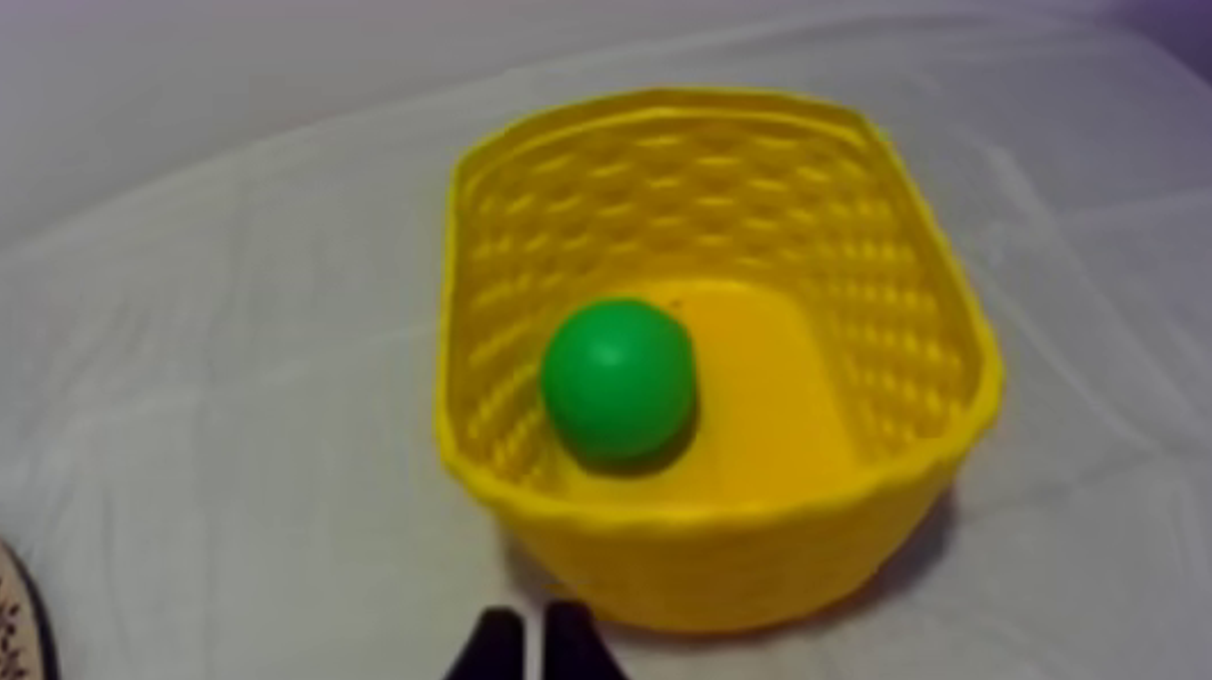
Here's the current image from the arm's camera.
Along the viewing direction, how far away is the yellow basket in inches?
Approximately 16.1 inches
20 inches wide hole, the yellow basket pass or not
(Y/N)
Y
